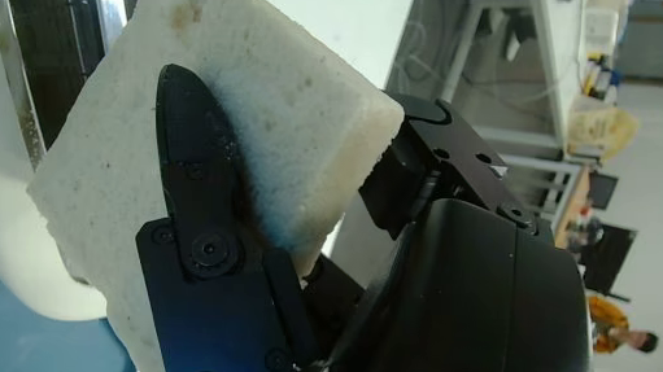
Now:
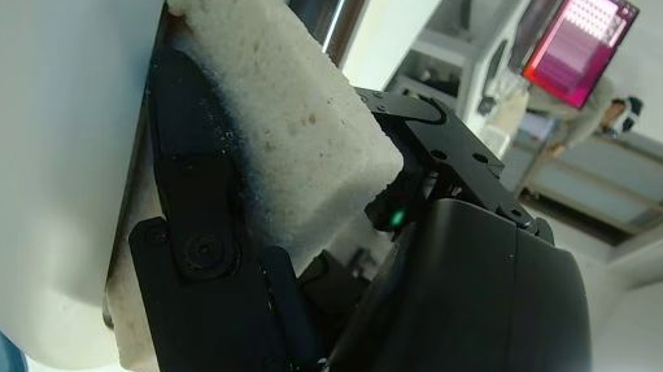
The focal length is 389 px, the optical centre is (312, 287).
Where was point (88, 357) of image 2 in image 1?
[79, 309]
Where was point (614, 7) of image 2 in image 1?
out of view
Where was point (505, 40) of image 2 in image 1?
out of view
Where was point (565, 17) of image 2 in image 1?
out of view
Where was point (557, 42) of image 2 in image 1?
out of view
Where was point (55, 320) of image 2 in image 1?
[36, 283]
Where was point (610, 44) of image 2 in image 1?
out of view
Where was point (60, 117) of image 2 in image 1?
out of view
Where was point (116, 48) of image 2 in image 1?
out of view
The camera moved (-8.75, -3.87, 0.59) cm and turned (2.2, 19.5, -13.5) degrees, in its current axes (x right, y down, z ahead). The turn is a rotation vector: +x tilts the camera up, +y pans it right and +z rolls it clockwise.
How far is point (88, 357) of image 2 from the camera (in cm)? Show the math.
In image 1: (79, 309)
Lens distortion: small
Without the rotation = (79, 309) rotated by (-2.2, -19.5, 13.5) degrees = (-157, 241)
Parallax in x = -157 - 88 = -245 px
Pixels from centre = -157 - 312 = -469 px
Depth = (focal length * move right - pixels from centre * move ahead) / parallax = (389 * (-8.75) - (-469) * 0.59) / (-245) = (-3403.75 - (-276.71)) / (-245) = -3127.04 / (-245) = 12.8 cm
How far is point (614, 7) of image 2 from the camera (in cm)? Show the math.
In image 1: out of view, so can't triangulate
Estimated depth ~ 110.6 cm
